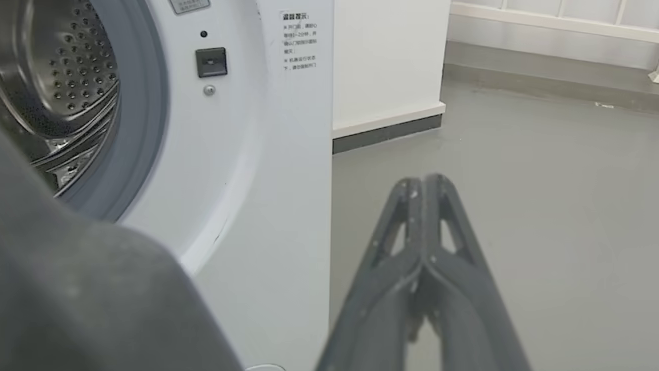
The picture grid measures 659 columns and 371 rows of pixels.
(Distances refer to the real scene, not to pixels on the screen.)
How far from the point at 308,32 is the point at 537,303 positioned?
0.631 meters

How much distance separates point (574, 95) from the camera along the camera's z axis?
149.0 centimetres

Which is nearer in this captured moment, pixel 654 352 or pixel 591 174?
pixel 654 352

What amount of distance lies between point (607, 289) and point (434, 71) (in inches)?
25.35

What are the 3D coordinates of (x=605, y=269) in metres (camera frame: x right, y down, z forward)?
(0.514, 0.162, 0.847)

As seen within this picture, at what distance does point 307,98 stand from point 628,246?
800mm

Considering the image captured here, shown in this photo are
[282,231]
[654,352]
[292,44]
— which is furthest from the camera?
[654,352]

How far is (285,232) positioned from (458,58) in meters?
1.333

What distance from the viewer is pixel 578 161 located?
3.808 ft

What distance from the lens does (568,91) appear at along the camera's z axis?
149.9cm

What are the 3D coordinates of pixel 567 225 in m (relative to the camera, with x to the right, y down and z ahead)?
(0.492, 0.087, 0.955)

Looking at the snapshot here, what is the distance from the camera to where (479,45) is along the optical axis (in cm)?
173.8

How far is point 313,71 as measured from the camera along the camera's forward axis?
0.409 meters

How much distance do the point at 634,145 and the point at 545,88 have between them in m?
0.392

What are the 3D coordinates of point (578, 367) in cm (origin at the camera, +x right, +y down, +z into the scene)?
(36.9, 27.6, 68.6)

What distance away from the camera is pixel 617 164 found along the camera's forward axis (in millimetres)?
1140

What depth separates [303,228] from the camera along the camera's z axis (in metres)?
0.485

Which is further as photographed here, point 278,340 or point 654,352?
point 654,352

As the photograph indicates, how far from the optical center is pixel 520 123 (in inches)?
52.38

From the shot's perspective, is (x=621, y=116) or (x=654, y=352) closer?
(x=654, y=352)

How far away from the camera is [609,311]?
76.4 cm

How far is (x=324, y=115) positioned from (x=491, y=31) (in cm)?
148.9

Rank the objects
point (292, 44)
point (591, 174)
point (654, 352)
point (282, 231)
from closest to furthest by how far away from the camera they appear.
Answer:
point (292, 44) < point (282, 231) < point (654, 352) < point (591, 174)
